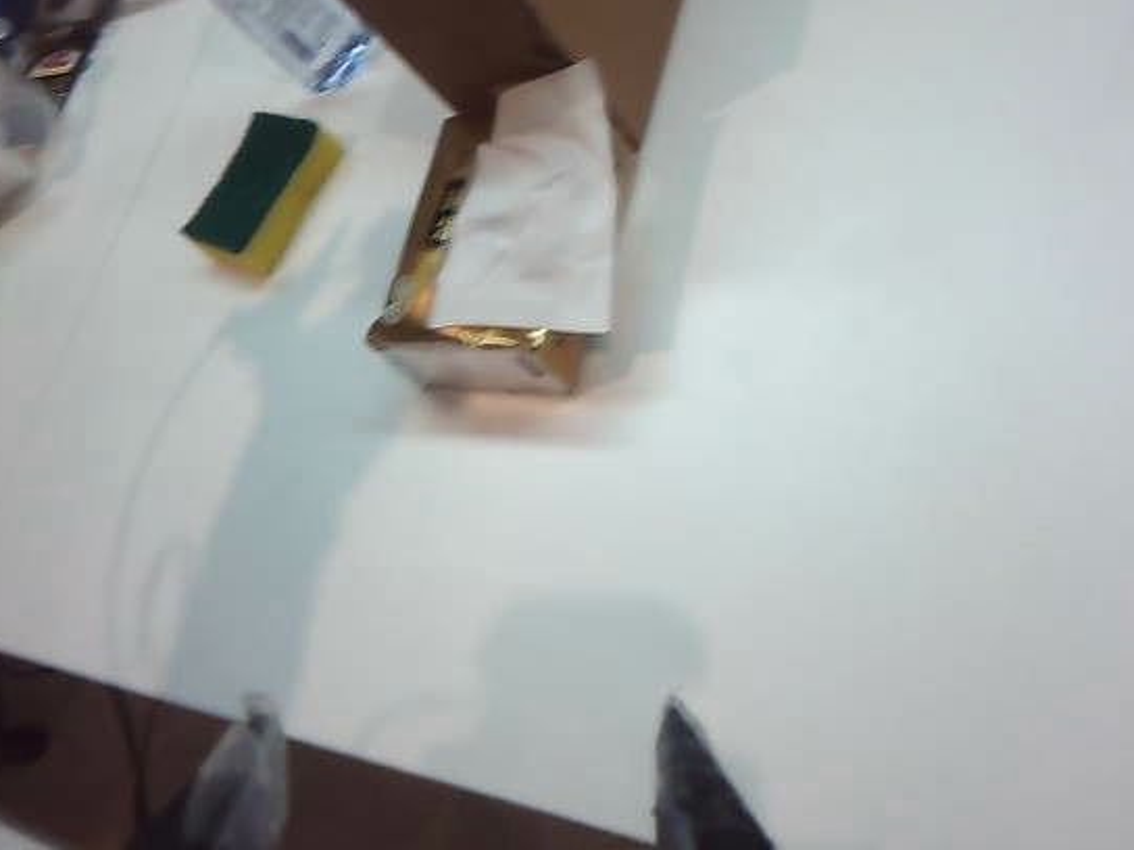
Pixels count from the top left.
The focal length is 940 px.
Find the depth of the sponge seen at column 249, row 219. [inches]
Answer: 24.3 inches, roughly.
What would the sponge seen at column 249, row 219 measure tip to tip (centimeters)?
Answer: Probably 10.6 centimeters.
